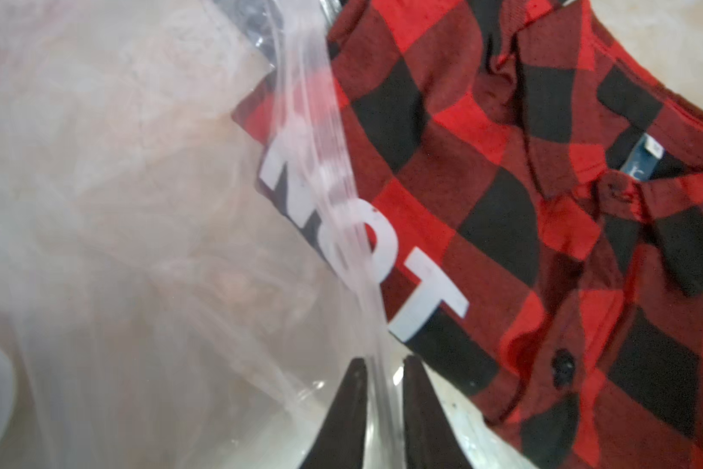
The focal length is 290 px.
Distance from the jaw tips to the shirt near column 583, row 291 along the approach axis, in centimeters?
5.6 centimeters
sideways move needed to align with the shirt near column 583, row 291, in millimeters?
107 millimeters right
